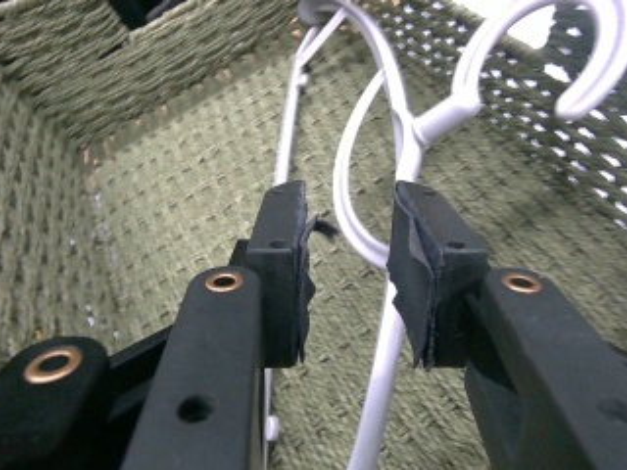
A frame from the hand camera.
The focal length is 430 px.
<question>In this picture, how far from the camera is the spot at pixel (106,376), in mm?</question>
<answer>65 mm</answer>
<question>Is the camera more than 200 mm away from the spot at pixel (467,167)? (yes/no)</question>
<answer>Yes</answer>
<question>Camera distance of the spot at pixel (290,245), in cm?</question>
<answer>8.4 cm</answer>
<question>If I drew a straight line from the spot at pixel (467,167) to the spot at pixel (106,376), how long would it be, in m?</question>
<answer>0.239 m</answer>
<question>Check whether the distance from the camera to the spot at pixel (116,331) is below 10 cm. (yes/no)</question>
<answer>No</answer>
